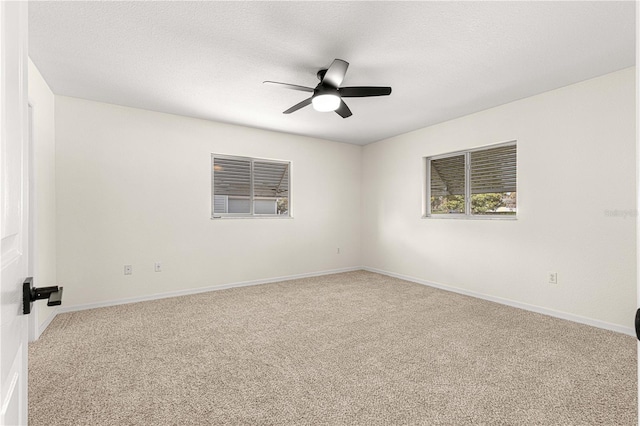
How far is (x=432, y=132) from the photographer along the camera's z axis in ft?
15.6

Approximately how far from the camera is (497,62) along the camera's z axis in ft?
9.16

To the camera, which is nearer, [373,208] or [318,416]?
[318,416]

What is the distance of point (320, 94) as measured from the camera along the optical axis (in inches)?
109

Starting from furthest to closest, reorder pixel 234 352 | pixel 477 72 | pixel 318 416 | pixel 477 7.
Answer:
pixel 477 72 > pixel 234 352 > pixel 477 7 > pixel 318 416

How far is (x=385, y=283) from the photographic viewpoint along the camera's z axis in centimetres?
495

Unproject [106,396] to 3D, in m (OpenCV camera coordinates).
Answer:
(-1.34, 1.15, 1.93)

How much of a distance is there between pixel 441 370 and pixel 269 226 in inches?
137

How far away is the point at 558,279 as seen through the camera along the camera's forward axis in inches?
134

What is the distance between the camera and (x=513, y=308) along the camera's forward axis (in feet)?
12.1

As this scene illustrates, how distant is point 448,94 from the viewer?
3549 mm

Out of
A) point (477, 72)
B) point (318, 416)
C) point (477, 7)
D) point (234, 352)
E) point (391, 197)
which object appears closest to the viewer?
point (318, 416)

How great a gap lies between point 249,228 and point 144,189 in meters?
1.56

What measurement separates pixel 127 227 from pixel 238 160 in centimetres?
182

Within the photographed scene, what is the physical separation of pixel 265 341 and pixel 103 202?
2.74 m

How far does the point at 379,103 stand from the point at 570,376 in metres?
3.17

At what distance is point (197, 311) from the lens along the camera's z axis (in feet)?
11.7

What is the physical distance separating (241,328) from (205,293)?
1569 mm

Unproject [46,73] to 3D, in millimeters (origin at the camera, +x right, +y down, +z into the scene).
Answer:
(-2664, -1359, 3002)

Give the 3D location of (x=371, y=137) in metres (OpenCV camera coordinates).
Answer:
(0.92, -1.35, 5.50)

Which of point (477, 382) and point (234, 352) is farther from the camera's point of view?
point (234, 352)

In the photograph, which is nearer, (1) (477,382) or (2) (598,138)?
(1) (477,382)

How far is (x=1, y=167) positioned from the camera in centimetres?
48
